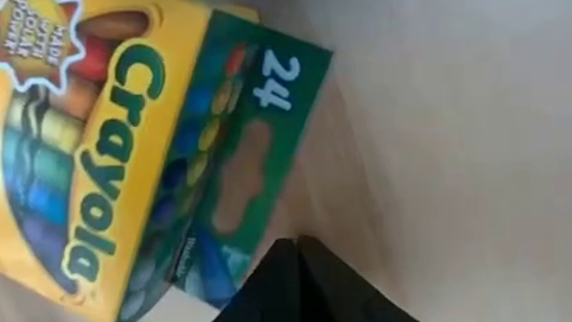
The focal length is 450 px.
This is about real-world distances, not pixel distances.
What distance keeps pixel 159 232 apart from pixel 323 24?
0.056 metres

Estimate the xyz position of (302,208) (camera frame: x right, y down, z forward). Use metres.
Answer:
(0.004, 0.011, 0.106)

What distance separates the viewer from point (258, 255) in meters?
0.110

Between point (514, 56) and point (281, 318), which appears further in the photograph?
point (514, 56)

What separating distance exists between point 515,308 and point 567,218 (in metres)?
0.022

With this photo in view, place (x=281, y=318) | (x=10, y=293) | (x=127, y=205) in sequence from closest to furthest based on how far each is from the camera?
1. (x=281, y=318)
2. (x=127, y=205)
3. (x=10, y=293)

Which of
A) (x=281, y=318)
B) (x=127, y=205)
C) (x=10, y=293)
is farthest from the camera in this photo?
(x=10, y=293)

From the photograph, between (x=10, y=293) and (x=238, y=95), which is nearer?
(x=238, y=95)

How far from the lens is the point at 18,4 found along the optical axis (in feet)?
0.274

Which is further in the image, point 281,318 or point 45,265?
point 45,265

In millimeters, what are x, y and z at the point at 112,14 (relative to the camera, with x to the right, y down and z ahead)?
(-32, -26, 80)

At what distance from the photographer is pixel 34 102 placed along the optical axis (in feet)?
0.284

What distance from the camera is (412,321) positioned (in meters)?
0.067

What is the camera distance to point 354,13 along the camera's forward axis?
3.77 inches

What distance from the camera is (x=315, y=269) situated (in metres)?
0.086

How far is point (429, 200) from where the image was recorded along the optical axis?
0.100 metres

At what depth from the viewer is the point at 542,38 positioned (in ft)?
0.296

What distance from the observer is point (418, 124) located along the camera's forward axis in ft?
0.319

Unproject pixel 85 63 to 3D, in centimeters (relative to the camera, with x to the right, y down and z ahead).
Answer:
(-3.8, -1.8, 8.3)

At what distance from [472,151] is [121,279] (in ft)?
0.253

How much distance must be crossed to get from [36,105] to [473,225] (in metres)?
0.093

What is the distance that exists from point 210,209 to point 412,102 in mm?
53

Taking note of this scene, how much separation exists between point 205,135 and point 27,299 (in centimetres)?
8.4
